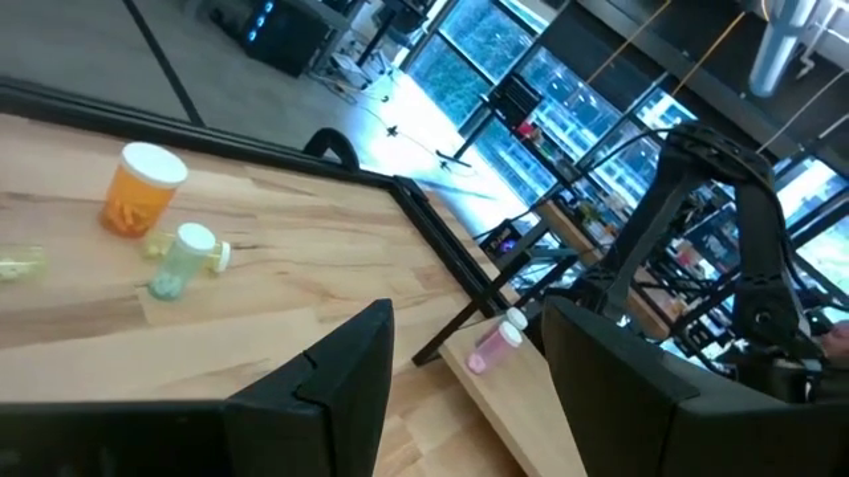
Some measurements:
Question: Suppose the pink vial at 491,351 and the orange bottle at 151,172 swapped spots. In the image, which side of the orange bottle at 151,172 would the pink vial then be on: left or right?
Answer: left

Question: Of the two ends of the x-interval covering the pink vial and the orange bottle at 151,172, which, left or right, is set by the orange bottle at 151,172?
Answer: left

